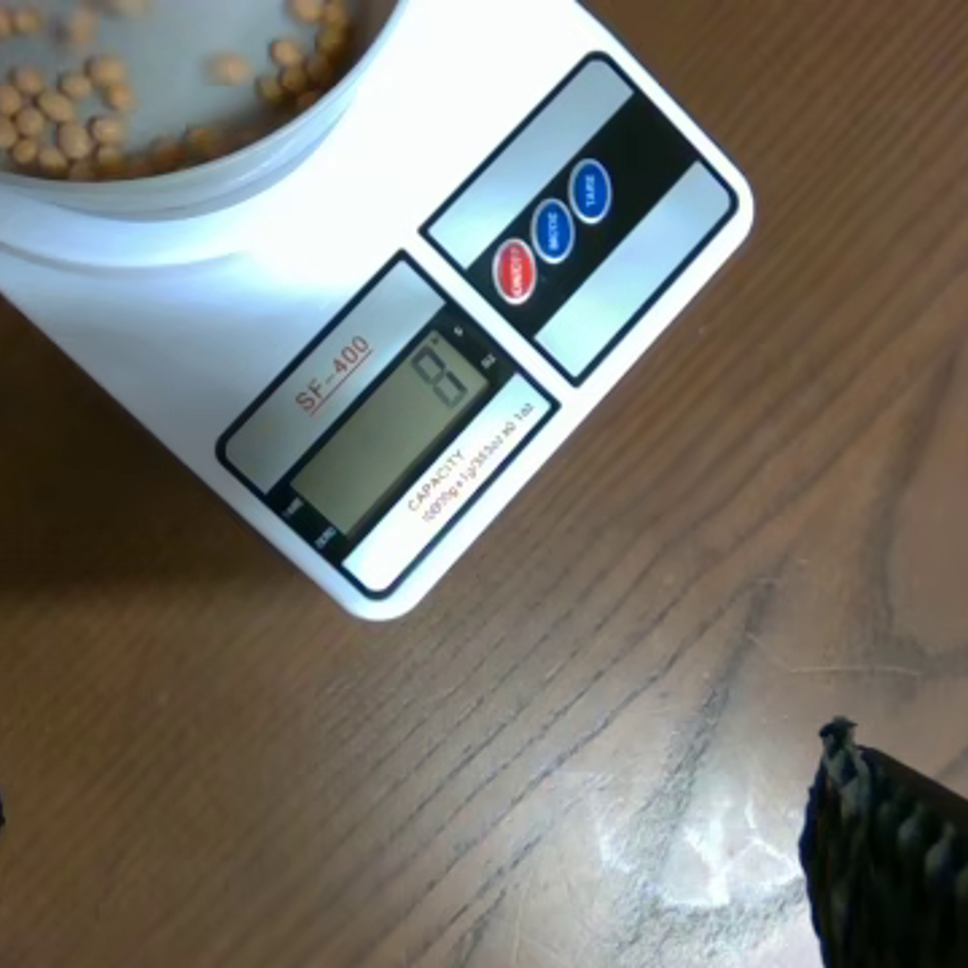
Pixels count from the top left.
Input: to point at the scale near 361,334 how must the gripper move in left right and up down
Give it in mm. Leave out the unit. Positive means right and up.
Output: [-11, 12]
Input: to point at the blue TARE button near 590,186 how must the gripper move in left right and up down
Give it in mm. Leave out the unit. Count right and up as positive.
Output: [46, 43]
Input: How much does the wrist need to advance for the fingertips to be even with the scale in mm? Leave out the unit.
Output: 136
Input: What's the depth of the blue TARE button near 590,186 in this frame in mm? Leave out the unit.
Output: 221
